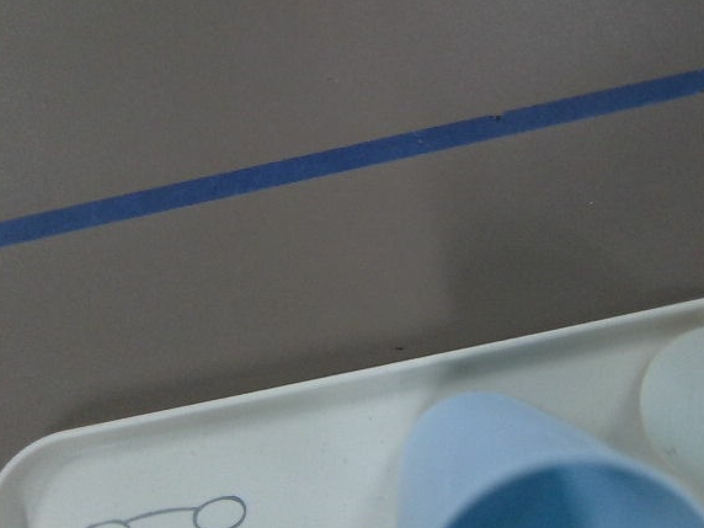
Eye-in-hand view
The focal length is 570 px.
(1) Range to point [92, 140]? Tell me briefly.
Solution: 227 mm, roughly.
(2) Where along the depth axis is point [192, 500], counting from the camera? Tell me briefly.
Solution: Its depth is about 209 mm.
(3) Where along the depth axis is point [102, 46], counting from the camera? Tell me briefly.
Solution: 232 mm from the camera.
(4) What's the distance from my viewpoint to point [495, 223]? Tell me briefly.
Solution: 224 mm or so.
(5) Where along the depth axis is point [6, 283], counting from the camera? Tell me briefly.
Solution: Close to 221 mm.
(6) What is the distance between the camera and point [40, 291]? Tell me briefly.
Solution: Depth: 220 mm.
(7) What's the straight distance from point [671, 159] over to point [192, 500]? Tell me briefly.
Solution: About 226 mm apart.
